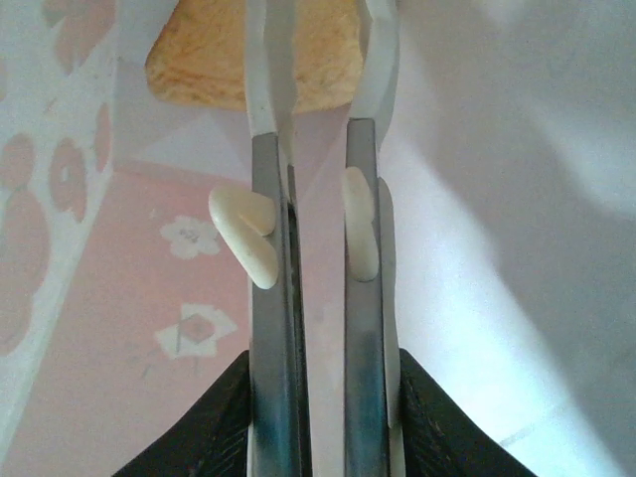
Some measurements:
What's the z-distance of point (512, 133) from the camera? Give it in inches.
5.1 inches
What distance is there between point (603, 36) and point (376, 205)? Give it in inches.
3.3 inches
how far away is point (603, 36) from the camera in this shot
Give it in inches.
4.2 inches
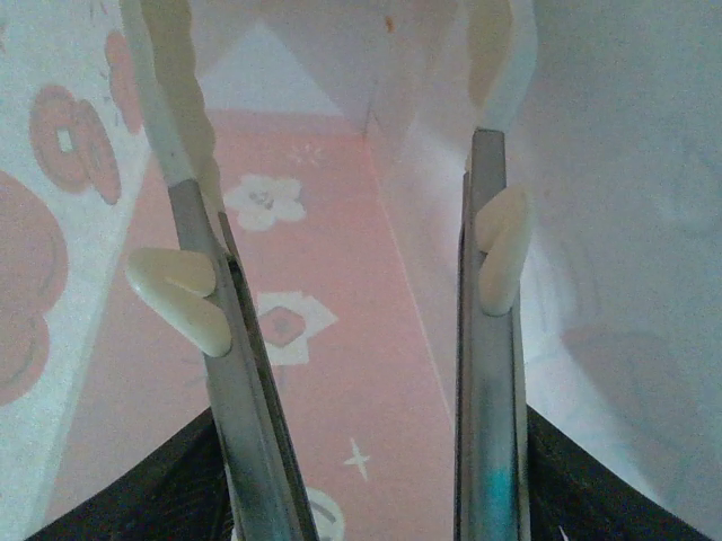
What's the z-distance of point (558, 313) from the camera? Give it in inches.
5.5 inches
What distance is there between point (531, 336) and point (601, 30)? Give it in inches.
3.7 inches
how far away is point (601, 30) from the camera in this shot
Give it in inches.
4.8 inches
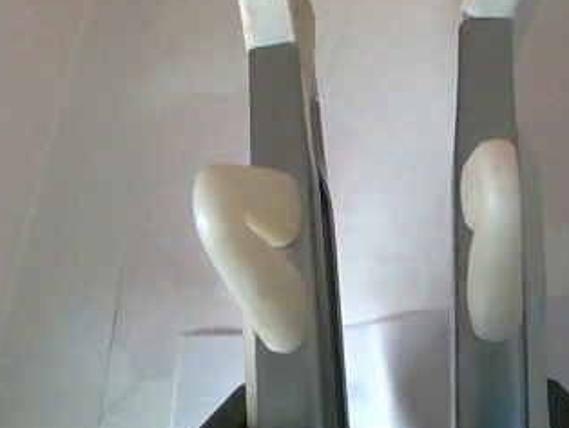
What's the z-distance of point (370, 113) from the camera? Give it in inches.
7.4 inches
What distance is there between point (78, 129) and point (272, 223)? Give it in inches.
6.9 inches
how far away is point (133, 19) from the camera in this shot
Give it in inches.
9.2 inches
